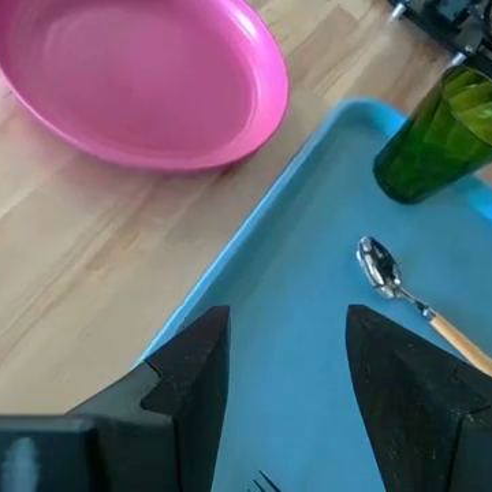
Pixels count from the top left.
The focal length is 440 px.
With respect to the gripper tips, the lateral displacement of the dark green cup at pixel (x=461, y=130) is 0.16 metres to the right.
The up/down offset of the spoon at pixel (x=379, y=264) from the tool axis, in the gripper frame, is 0.09 metres down.
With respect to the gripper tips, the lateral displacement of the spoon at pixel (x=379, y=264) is 0.10 metres to the right.
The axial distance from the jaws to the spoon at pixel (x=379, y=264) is 0.27 metres.
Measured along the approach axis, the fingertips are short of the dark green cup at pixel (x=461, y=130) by 0.28 metres.
